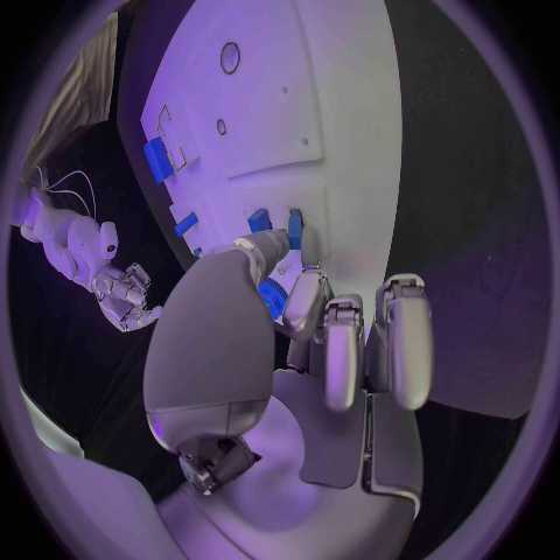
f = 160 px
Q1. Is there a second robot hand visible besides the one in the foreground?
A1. Yes, on the left.

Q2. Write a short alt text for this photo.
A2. Wrist view of a robot hand working at a white table

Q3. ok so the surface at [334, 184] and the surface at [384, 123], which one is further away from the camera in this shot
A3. the surface at [334, 184]

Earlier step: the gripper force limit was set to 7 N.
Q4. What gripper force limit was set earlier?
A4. 7 N

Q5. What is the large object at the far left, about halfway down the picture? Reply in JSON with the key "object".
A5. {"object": "robot arm"}

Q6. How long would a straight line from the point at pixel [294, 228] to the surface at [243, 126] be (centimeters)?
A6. 8.0 cm

